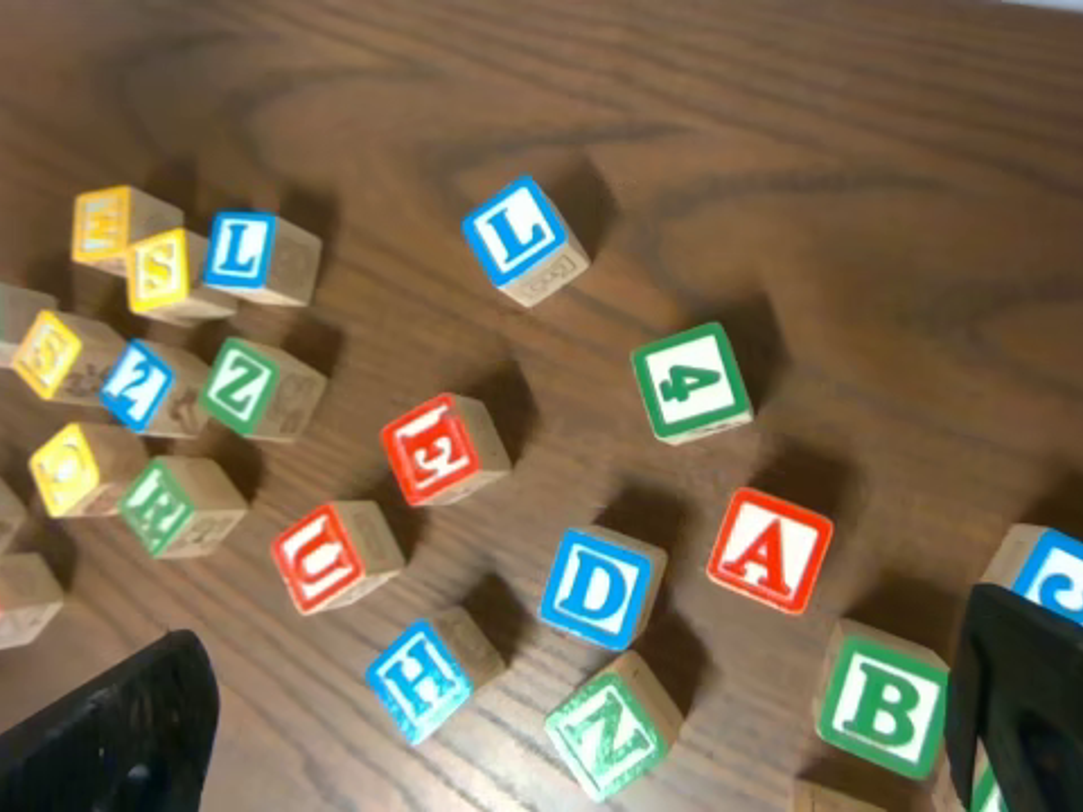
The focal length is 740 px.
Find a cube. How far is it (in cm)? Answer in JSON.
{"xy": [617, 722], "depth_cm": 22.2}
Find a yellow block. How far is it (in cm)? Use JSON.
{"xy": [64, 465], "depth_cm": 30.2}
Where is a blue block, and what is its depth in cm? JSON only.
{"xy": [1072, 578], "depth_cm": 19.1}
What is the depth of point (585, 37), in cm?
28.6
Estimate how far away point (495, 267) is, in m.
0.252
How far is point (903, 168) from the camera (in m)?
0.245
